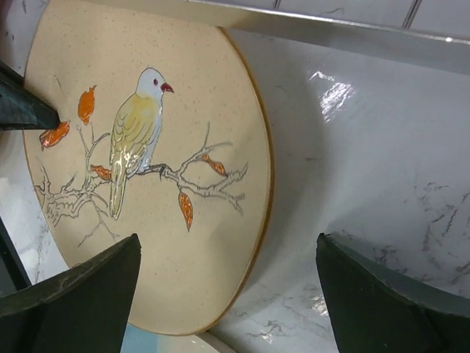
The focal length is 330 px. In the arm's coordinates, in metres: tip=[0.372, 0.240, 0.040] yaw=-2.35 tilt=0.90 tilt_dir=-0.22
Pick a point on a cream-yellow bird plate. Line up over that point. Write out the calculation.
Cream-yellow bird plate: at (159, 151)
Going straight down, the gripper lands at: (240, 240)
Gap right in the image ≈ -0.057 m
Gap up in the image ≈ 0.043 m
Image right, in the arm's axes = (cos(yaw), sin(yaw)) = (cos(-2.35), sin(-2.35)) = (-0.703, -0.711)
Image up, in the arm's axes = (-sin(yaw), cos(yaw)) = (0.711, -0.703)
Move = gap right · image right + gap up · image up = -0.057 · (-0.703, -0.711) + 0.043 · (0.711, -0.703) = (0.071, 0.010) m
Target = tip + move = (0.372, 0.240) + (0.071, 0.010) = (0.443, 0.250) m
Distance to move = √(0.071² + 0.010²) = 0.072 m
Lined up already (within 0.02 m)? 0.072 ≥ 0.02, so no
